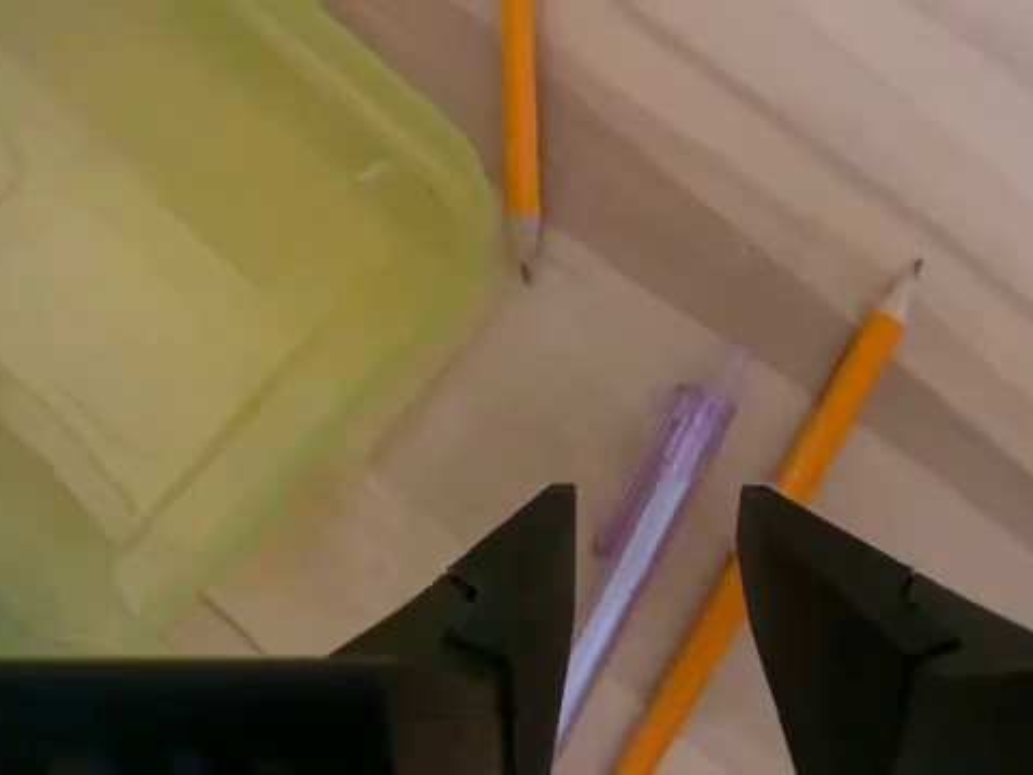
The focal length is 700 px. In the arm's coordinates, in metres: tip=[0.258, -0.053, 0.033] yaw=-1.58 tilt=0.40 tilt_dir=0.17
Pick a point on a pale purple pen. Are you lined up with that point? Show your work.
Pale purple pen: at (670, 472)
Where the gripper would land: (660, 474)
Offset right in the image ~ 0.003 m
Offset up in the image ~ 0.000 m
Image right, in the arm's axes = (cos(yaw), sin(yaw)) = (cos(-1.58), sin(-1.58)) = (-0.009, -1.000)
Image up, in the arm's axes = (-sin(yaw), cos(yaw)) = (1.000, -0.009)
Move = offset right * image right + offset up * image up = 0.003 * (-0.009, -1.000) + 0.000 * (1.000, -0.009) = (0.000, -0.003) m
Target = tip + move = (0.258, -0.053) + (0.000, -0.003) = (0.258, -0.056) m
Distance to move = sqrt(0.000**2 + (-0.003)**2) = 0.003 m
Lined up (within 0.02 m)? 0.003 < 0.02, so yes
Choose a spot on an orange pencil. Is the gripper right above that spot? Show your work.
Orange pencil: at (827, 429)
Where the gripper would land: (660, 474)
Offset right in the image ~ 0.041 m
Offset up in the image ~ 0.011 m
Image right, in the arm's axes = (cos(yaw), sin(yaw)) = (cos(-1.58), sin(-1.58)) = (-0.009, -1.000)
Image up, in the arm's axes = (-sin(yaw), cos(yaw)) = (1.000, -0.009)
Move = offset right * image right + offset up * image up = 0.041 * (-0.009, -1.000) + 0.011 * (1.000, -0.009) = (0.011, -0.041) m
Target = tip + move = (0.258, -0.053) + (0.011, -0.041) = (0.269, -0.094) m
Distance to move = sqrt(0.011**2 + (-0.041)**2) = 0.042 m
Lined up (within 0.02 m)? 0.042 >= 0.02, so no
